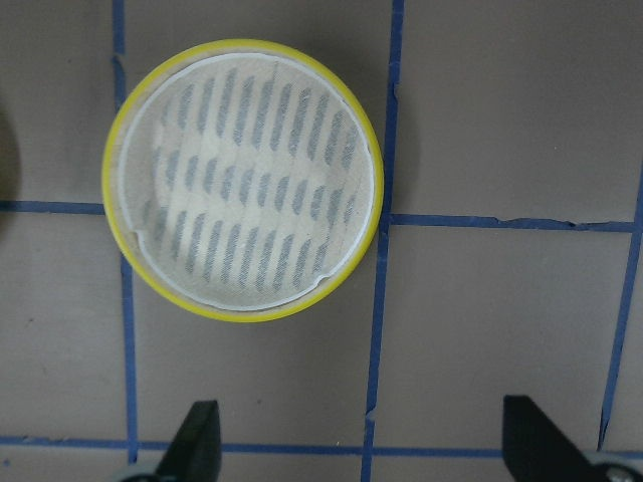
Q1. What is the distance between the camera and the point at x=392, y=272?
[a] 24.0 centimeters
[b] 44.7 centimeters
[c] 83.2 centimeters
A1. b

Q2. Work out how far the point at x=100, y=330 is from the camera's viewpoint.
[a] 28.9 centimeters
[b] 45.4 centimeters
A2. b

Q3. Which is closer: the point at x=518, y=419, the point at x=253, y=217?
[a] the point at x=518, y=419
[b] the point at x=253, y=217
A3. a

